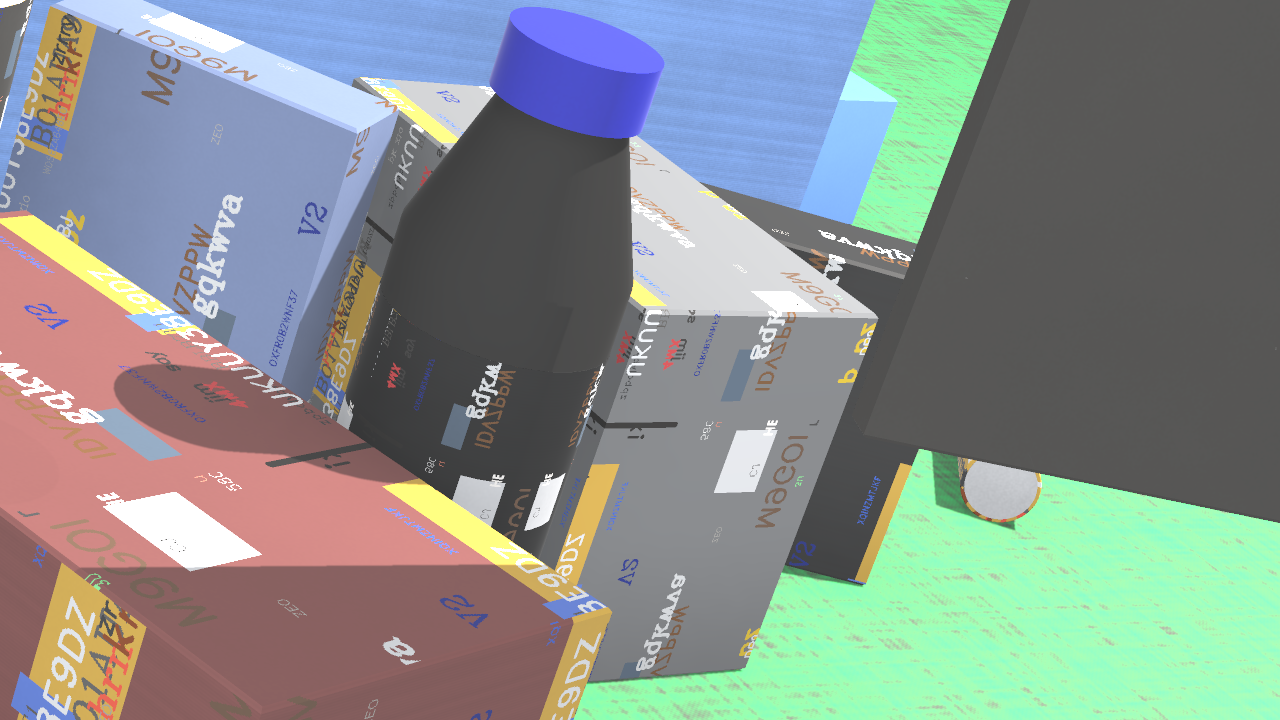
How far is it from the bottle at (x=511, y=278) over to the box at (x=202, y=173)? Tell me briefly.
That's roughly 4.6 in.
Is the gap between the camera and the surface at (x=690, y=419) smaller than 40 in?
yes
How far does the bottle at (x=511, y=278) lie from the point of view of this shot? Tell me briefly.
Approximately 22.2 in.
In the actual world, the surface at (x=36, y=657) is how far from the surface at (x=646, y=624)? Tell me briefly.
About 6.9 in.
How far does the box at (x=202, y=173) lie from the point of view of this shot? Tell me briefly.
Depth: 25.8 in.
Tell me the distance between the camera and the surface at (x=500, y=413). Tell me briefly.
Roughly 22.6 in from the viewpoint.
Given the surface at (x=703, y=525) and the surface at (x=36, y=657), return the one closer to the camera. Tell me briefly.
The surface at (x=36, y=657) sits closer.
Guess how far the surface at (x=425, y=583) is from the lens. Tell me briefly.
Estimated at 21.1 in.
